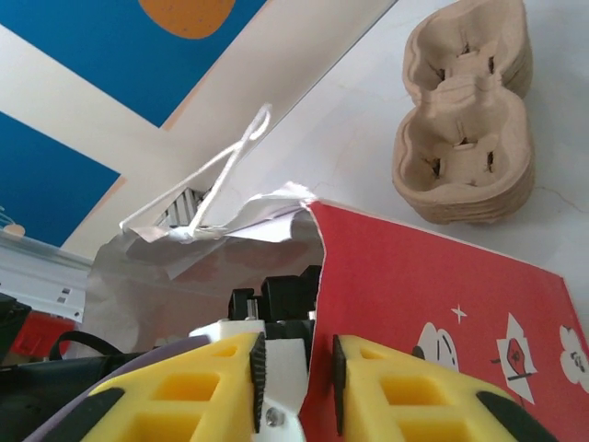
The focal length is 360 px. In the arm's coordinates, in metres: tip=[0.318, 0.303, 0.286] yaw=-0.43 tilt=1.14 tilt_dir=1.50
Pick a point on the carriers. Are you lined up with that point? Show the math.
Carriers: at (465, 120)
Going straight down, the gripper lands at: (510, 412)
Offset right in the picture ≈ 0.042 m, after correcting for the viewing angle (in raw pixels, the point is left of the landing spot)
Offset up in the picture ≈ 0.224 m
Picture right, in the arm's axes = (cos(yaw), sin(yaw)) = (cos(-0.43), sin(-0.43)) = (0.909, -0.417)
Picture up, in the arm's axes = (-sin(yaw), cos(yaw)) = (0.417, 0.909)
Move = offset right × picture right + offset up × picture up = 0.042 × (0.909, -0.417) + 0.224 × (0.417, 0.909) = (0.132, 0.186) m
New position = tip + move = (0.318, 0.303) + (0.132, 0.186) = (0.450, 0.489) m
Distance to move = √(0.132² + 0.186²) = 0.228 m
Lined up (within 0.02 m)? 0.228 ≥ 0.02, so no
